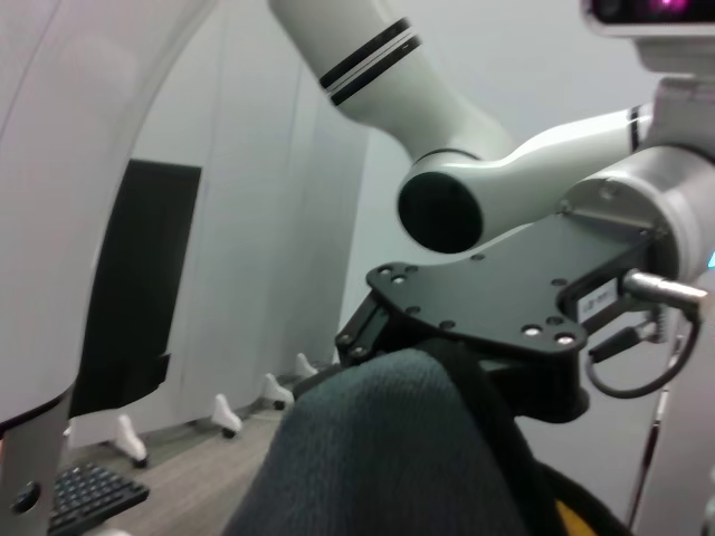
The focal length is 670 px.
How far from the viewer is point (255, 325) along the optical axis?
274.0 cm

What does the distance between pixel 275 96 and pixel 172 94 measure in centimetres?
54.6

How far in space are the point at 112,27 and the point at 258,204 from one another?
7.580 ft

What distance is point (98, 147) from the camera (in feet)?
0.962

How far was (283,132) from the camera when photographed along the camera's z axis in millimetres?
2610

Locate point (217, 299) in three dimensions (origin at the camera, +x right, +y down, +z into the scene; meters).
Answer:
(-0.538, 0.107, 2.465)

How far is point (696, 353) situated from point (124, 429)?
1912 mm

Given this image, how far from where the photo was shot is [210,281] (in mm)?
2405

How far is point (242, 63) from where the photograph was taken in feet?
7.533

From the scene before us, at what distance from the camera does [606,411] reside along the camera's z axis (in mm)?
710

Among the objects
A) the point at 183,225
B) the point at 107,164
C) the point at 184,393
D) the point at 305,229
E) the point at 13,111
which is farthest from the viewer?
the point at 305,229

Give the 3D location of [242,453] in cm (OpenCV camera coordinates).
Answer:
(-43.0, 64.7, 239.4)

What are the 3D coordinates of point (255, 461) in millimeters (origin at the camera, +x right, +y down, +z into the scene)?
(-381, 665, 2361)

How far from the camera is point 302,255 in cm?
296.7

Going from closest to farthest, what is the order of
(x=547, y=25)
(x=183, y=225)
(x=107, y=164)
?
(x=107, y=164)
(x=547, y=25)
(x=183, y=225)

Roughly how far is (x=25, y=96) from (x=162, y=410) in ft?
7.369

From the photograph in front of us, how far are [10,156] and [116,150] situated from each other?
0.060 meters

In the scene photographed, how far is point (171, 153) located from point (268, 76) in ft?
1.812

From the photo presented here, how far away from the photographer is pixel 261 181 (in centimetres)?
255.6

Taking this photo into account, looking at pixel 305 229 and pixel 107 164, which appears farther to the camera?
pixel 305 229

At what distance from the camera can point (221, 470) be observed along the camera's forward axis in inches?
88.41

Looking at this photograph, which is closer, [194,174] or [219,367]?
[194,174]
